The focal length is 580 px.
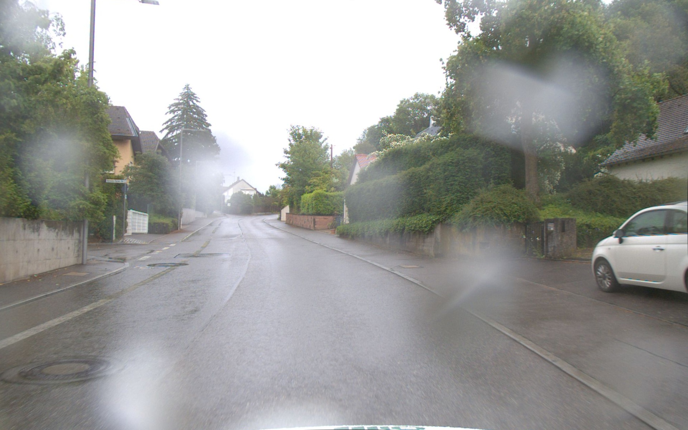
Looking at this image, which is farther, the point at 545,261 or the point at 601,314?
the point at 545,261

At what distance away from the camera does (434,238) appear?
2072 cm

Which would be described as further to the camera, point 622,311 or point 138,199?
point 138,199

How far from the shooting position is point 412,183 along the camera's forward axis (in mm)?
24735

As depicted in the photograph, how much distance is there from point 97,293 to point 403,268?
294 inches

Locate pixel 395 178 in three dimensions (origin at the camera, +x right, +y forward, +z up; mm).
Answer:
(2077, 26527, 1440)

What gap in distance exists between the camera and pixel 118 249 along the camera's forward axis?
26.2 metres

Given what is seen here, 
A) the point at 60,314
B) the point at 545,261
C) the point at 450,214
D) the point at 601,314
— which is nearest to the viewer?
the point at 601,314

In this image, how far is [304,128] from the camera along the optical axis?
74551 millimetres

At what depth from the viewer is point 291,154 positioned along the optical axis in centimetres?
6731

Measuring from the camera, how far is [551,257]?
1606cm

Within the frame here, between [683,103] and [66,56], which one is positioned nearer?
[66,56]

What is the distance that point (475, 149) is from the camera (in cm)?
2135

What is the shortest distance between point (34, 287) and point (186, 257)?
932 cm

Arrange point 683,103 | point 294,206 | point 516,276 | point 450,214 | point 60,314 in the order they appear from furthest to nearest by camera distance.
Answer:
point 294,206, point 683,103, point 450,214, point 516,276, point 60,314

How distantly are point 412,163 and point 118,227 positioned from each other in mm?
15467

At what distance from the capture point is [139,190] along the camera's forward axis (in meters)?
41.9

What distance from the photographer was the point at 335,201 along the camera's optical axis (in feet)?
172

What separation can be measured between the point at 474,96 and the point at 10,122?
45.7ft

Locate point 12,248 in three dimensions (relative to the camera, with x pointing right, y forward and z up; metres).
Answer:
(-7.55, 12.97, -0.79)

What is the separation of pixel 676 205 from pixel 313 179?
48583mm

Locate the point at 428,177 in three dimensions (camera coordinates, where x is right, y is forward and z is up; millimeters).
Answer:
(3101, 22775, 1292)

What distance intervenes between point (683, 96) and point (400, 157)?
1567 centimetres
